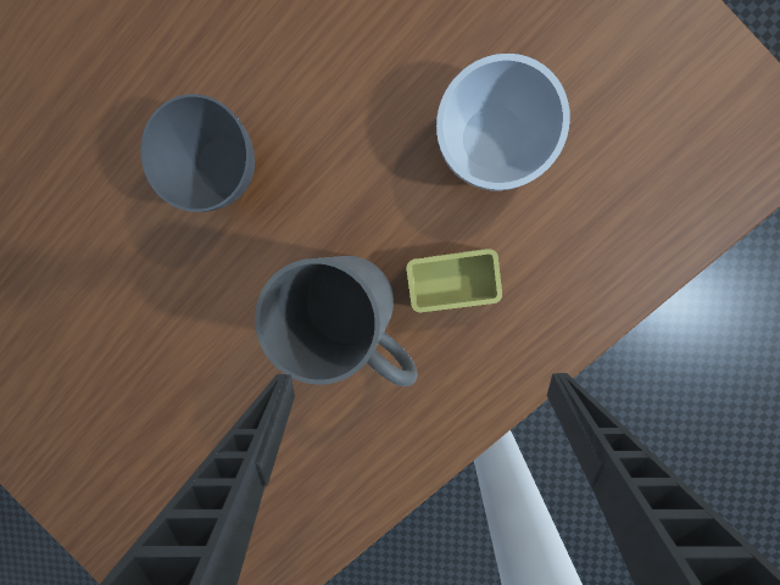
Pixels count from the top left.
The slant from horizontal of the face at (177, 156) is 62°.
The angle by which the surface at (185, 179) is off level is 60°.
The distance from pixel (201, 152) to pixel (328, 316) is 16.8 cm.
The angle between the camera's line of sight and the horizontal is 82°.
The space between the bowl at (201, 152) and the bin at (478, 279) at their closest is 13.1 cm.
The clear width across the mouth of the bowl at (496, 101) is 7.9 cm.
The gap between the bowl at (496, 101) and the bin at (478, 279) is 4.2 cm.
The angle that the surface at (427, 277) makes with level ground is 0°.
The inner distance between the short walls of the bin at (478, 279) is 6.1 cm.
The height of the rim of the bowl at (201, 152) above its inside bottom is 4.0 cm.
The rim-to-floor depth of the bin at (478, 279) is 1.7 cm.
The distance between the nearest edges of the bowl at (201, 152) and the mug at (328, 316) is 7.1 cm.
